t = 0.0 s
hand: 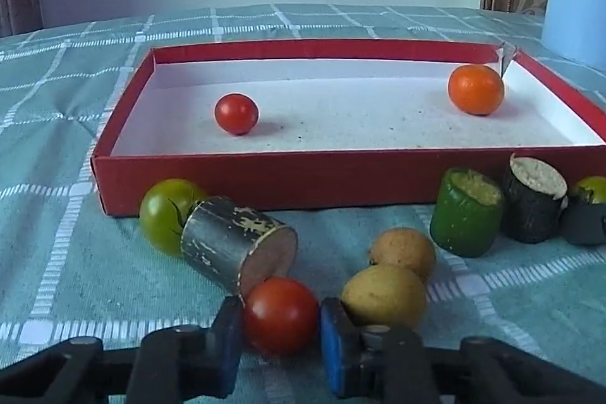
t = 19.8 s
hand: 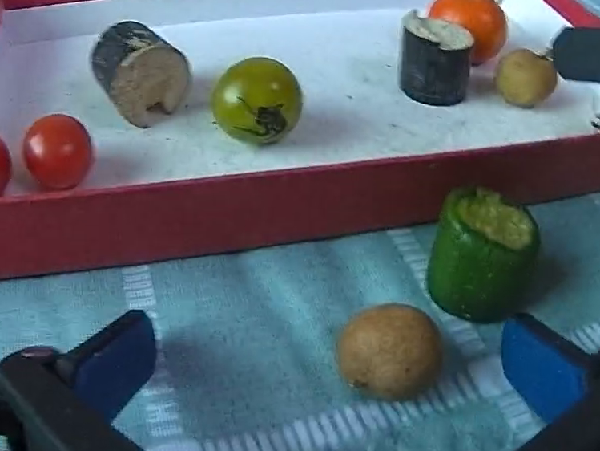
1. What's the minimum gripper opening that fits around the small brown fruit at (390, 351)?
2.7 cm
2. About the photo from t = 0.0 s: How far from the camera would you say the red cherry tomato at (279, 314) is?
14.0 cm
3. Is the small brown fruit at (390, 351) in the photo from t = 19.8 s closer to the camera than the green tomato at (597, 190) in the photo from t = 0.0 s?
Yes
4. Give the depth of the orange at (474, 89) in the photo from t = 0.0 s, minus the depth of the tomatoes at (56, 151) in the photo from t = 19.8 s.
12.7 cm
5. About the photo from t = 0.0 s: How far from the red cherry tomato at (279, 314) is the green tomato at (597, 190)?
17.3 cm
